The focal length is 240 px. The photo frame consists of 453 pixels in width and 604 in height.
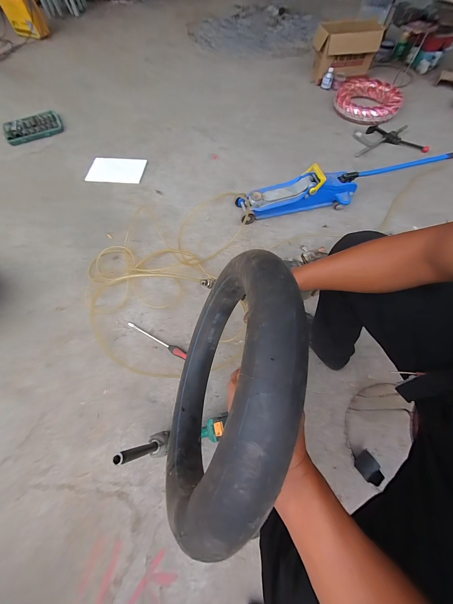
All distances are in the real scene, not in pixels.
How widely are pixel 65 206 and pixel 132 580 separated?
138.4cm

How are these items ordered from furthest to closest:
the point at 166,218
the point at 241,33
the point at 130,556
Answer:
the point at 241,33 > the point at 166,218 > the point at 130,556

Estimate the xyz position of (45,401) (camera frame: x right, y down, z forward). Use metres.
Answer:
(-0.589, 0.324, 0.765)

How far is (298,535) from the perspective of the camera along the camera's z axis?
0.813 ft

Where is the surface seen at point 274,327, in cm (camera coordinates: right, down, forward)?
(3.8, 2.0, 18.9)

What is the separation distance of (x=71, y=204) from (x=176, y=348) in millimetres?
921

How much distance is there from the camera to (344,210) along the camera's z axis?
1101 millimetres

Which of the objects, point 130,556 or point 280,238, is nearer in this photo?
point 130,556

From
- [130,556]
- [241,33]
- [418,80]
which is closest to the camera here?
[130,556]

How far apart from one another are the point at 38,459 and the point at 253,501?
2.774 feet

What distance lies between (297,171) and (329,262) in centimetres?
104.5

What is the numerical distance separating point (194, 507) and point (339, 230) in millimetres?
1138

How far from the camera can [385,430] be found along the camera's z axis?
2.357 ft

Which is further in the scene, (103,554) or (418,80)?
(418,80)

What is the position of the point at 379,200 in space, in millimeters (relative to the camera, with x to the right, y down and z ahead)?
(713, -475, 1111)

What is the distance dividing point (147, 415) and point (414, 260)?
0.78 m

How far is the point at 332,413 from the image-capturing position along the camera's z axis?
747 millimetres

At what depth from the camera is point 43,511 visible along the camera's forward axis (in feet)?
2.09

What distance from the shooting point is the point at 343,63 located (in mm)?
1472

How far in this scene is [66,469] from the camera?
0.69m

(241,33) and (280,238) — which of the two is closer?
(280,238)

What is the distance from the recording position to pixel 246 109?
146.6cm

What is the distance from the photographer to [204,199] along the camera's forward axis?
46.79 inches
